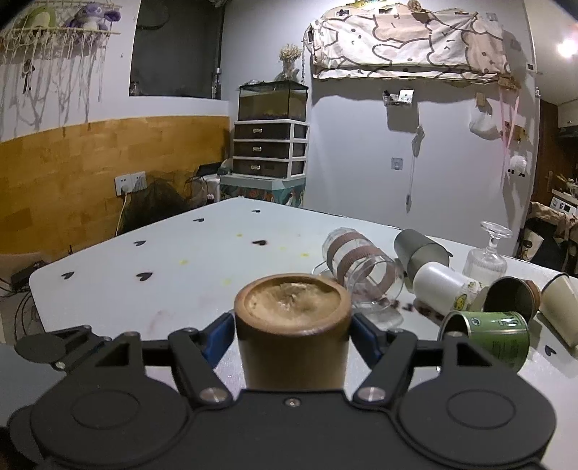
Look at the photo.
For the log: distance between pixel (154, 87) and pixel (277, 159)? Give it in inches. approx 29.9 inches
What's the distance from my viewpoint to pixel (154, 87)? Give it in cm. I'd estimate 102.7 centimetres.
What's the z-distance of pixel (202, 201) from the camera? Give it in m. Pixel (202, 201) sits about 1.254 metres away.
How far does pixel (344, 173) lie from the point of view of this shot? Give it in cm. Close to 127.1 centimetres.
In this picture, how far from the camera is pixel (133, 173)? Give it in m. Around 1.031 metres.
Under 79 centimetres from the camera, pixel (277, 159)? no
